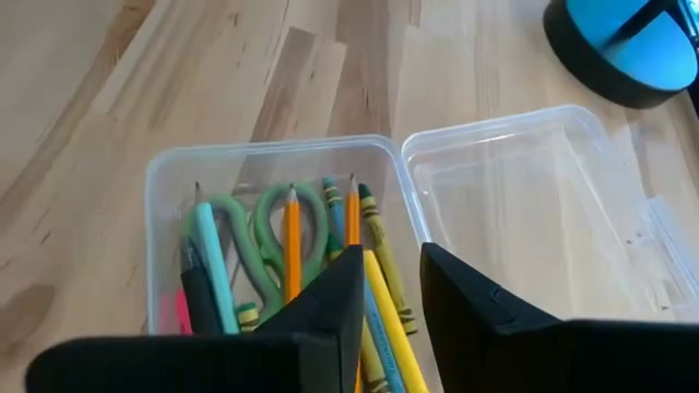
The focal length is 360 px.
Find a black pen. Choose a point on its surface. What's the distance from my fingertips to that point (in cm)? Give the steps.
Where the fingertips would meet: pixel (390, 257), depth ≈ 10.9 cm
Black pen: pixel (204, 318), depth ≈ 14.5 cm
Forward = object depth - fingertip depth = 14.5 - 10.9 = 3.6 cm
Right of the fingertips ≈ -7.3 cm
Down from the fingertips ≈ 3.1 cm
Straight-line distance = √(forward² + right² + down²) = √(3.6² + (-7.3)² + 3.1²) = 8.7 cm
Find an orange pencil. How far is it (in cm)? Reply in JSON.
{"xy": [292, 214], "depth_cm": 18.4}
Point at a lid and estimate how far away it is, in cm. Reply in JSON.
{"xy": [535, 207], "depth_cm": 25.1}
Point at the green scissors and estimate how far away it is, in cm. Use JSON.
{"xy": [260, 251], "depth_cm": 17.3}
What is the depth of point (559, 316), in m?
0.218
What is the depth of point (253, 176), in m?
0.199
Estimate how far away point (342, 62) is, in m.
0.258
